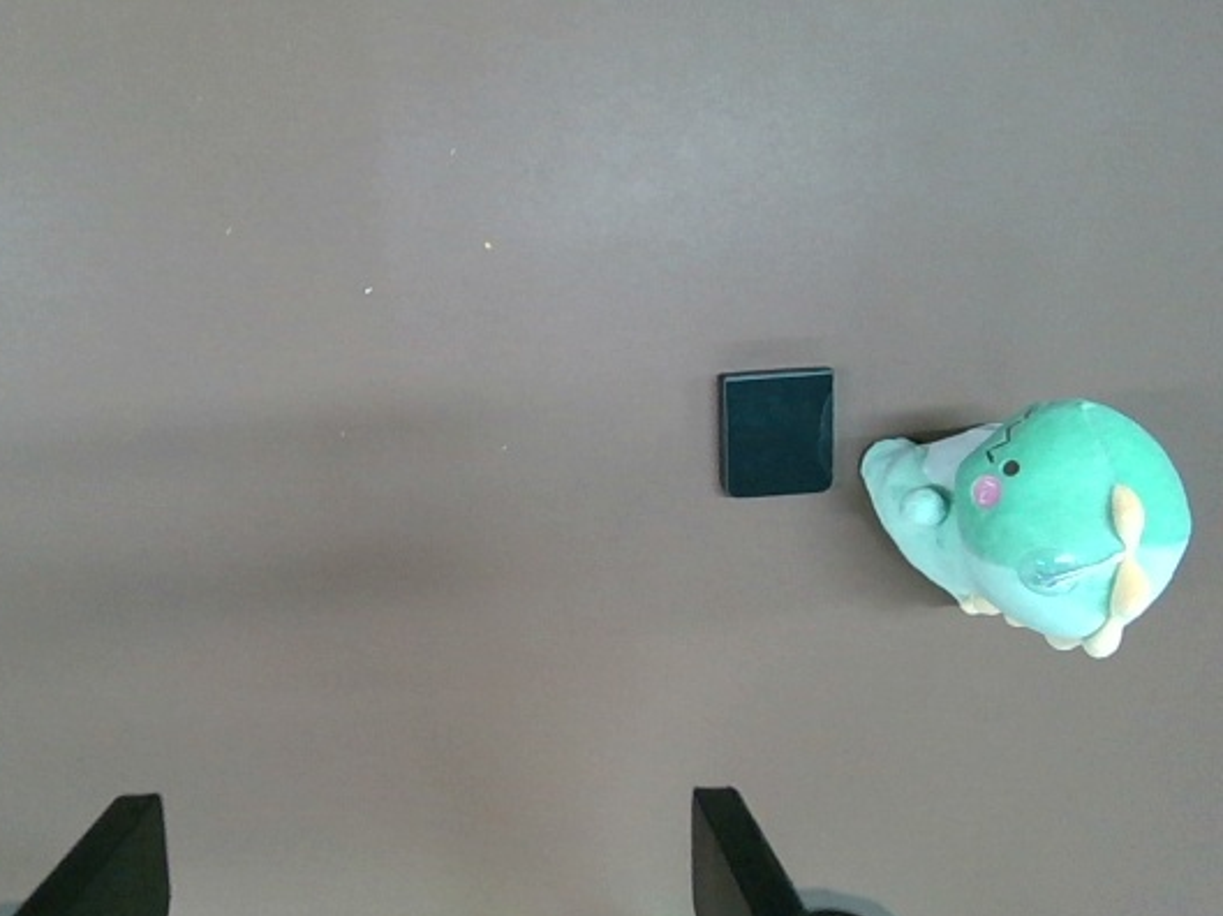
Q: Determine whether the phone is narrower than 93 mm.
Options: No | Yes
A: Yes
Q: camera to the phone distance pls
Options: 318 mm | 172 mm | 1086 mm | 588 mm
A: 588 mm
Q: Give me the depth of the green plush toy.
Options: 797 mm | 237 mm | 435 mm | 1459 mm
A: 435 mm
